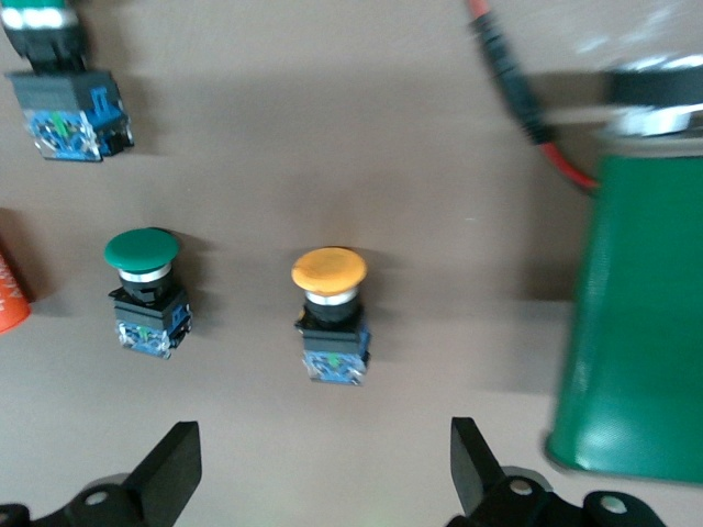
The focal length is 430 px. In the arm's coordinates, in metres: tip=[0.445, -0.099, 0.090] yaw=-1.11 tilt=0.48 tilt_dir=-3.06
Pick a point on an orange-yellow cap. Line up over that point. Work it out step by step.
Orange-yellow cap: pixel (327, 271)
Spot straight below the gripper: (369, 284)
Gap right in the picture ≈ -0.018 m
Gap up in the picture ≈ 0.021 m
Picture right, in the arm's axes = (cos(yaw), sin(yaw)) = (cos(-1.11), sin(-1.11)) = (0.445, -0.896)
Picture up, in the arm's axes = (-sin(yaw), cos(yaw)) = (0.896, 0.445)
Move = gap right × picture right + gap up × picture up = -0.018 × (0.445, -0.896) + 0.021 × (0.896, 0.445) = (0.011, 0.025) m
Target = tip + move = (0.445, -0.099) + (0.011, 0.025) = (0.456, -0.074) m
Length of the move = √(0.011² + 0.025²) = 0.027 m
Lined up to begin with (within 0.02 m)? 0.027 ≥ 0.02, so no
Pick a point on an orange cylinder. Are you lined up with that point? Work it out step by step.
Orange cylinder: pixel (15, 310)
Spot straight below the gripper: (369, 284)
Gap right in the picture ≈ -0.240 m
Gap up in the picture ≈ -0.028 m
Picture right, in the arm's axes = (cos(yaw), sin(yaw)) = (cos(-1.11), sin(-1.11)) = (0.445, -0.896)
Picture up, in the arm's axes = (-sin(yaw), cos(yaw)) = (0.896, 0.445)
Move = gap right × picture right + gap up × picture up = -0.240 × (0.445, -0.896) + (-0.028) × (0.896, 0.445) = (-0.132, 0.203) m
Target = tip + move = (0.445, -0.099) + (-0.132, 0.203) = (0.313, 0.104) m
Length of the move = √((-0.132)² + 0.203²) = 0.242 m
Lined up (within 0.02 m)? 0.242 ≥ 0.02, so no
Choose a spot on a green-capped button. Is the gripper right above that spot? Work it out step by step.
Green-capped button: pixel (137, 251)
Spot straight below the gripper: (369, 284)
Gap right in the picture ≈ -0.129 m
Gap up in the picture ≈ 0.026 m
Picture right, in the arm's axes = (cos(yaw), sin(yaw)) = (cos(-1.11), sin(-1.11)) = (0.445, -0.896)
Picture up, in the arm's axes = (-sin(yaw), cos(yaw)) = (0.896, 0.445)
Move = gap right × picture right + gap up × picture up = -0.129 × (0.445, -0.896) + 0.026 × (0.896, 0.445) = (-0.034, 0.127) m
Target = tip + move = (0.445, -0.099) + (-0.034, 0.127) = (0.411, 0.028) m
Length of the move = √((-0.034)² + 0.127²) = 0.131 m
Lined up (within 0.02 m)? 0.131 ≥ 0.02, so no
